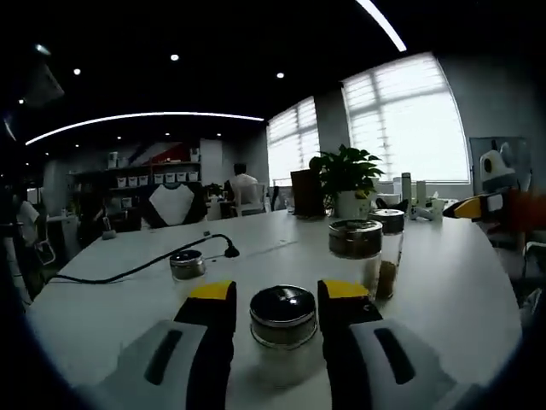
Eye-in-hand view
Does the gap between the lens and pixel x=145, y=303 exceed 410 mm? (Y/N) N
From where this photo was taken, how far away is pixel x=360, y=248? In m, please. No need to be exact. 0.14 m
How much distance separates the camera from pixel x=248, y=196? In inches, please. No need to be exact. 104 in
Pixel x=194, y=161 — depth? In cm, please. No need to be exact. 462 cm
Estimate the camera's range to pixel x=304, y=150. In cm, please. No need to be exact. 345 cm
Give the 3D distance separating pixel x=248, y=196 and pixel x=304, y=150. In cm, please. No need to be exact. 158 cm
